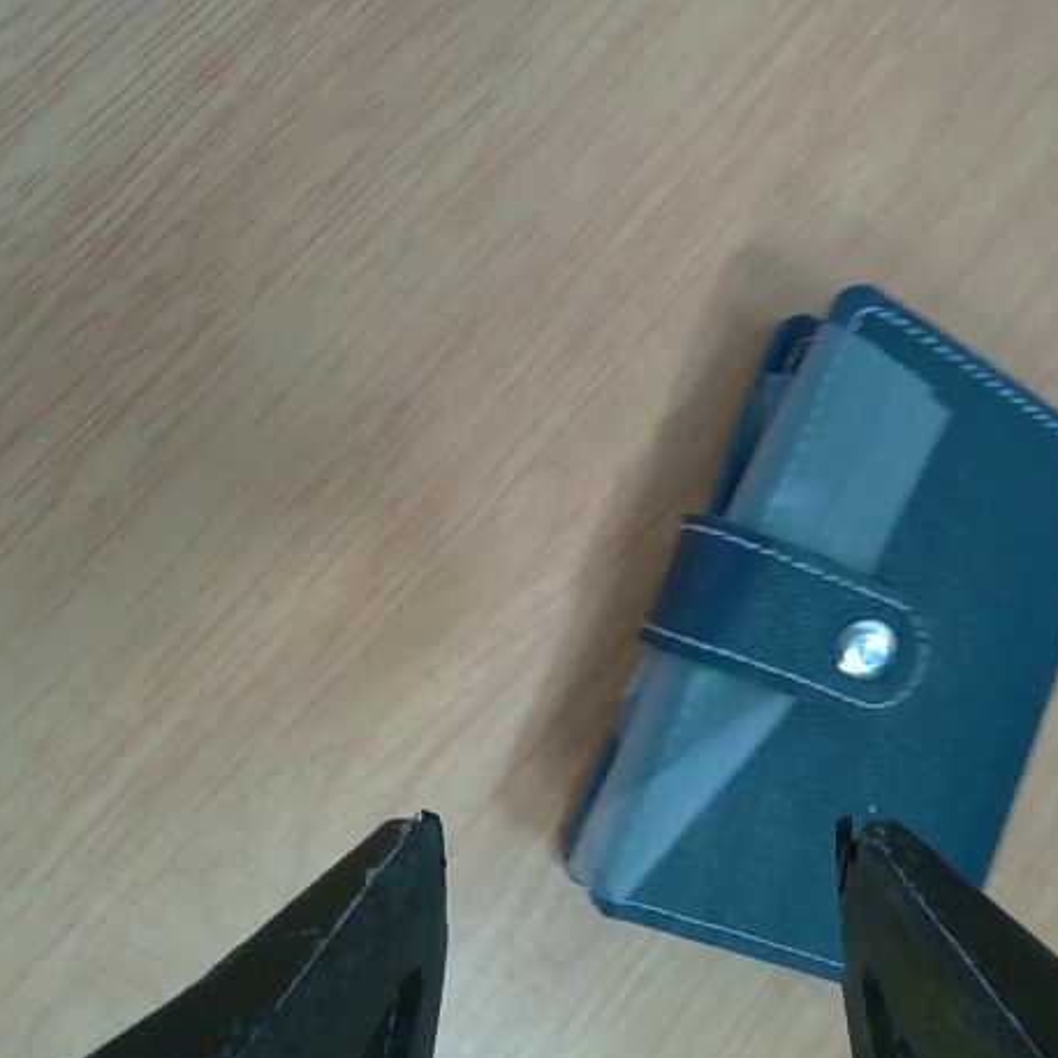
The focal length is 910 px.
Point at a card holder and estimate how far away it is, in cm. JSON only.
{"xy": [857, 633], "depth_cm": 14.2}
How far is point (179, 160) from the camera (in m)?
0.127
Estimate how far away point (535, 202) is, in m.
0.145
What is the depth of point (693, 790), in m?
0.137
